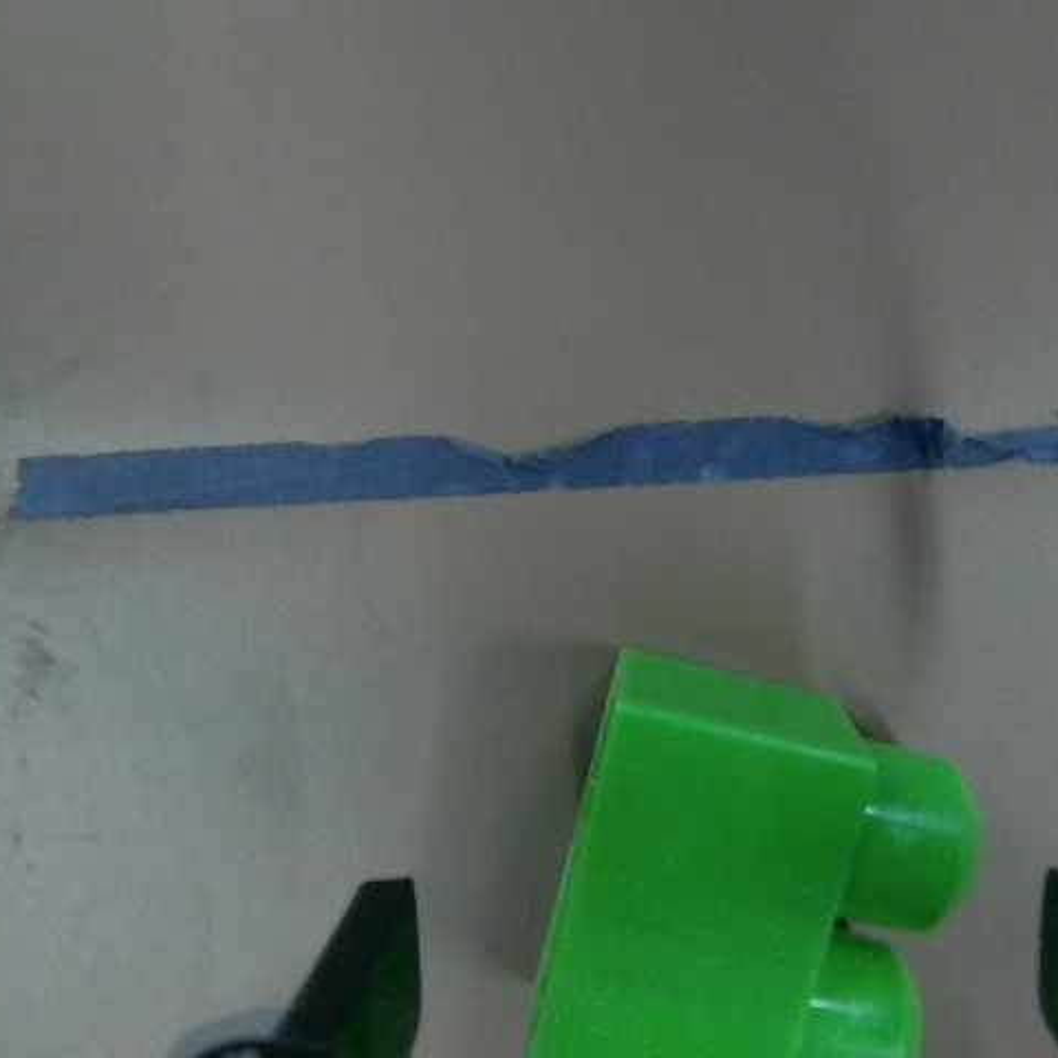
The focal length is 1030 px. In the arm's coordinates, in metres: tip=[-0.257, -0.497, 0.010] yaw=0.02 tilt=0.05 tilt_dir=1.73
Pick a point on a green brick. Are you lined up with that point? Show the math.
Green brick: at (713, 880)
Going straight down, the gripper lands at: (723, 898)
Offset right in the image ≈ -0.002 m
Offset up in the image ≈ 0.010 m
Image right, in the arm's axes = (cos(yaw), sin(yaw)) = (cos(0.02), sin(0.02)) = (1.000, 0.020)
Image up, in the arm's axes = (-sin(yaw), cos(yaw)) = (-0.020, 1.000)
Move = offset right × image right + offset up × image up = -0.002 × (1.000, 0.020) + 0.010 × (-0.020, 1.000) = (-0.002, 0.010) m
Target = tip + move = (-0.257, -0.497) + (-0.002, 0.010) = (-0.259, -0.487) m
Length of the move = √((-0.002)² + 0.010²) = 0.010 m
Lined up (within 0.02 m)? 0.010 < 0.02, so yes
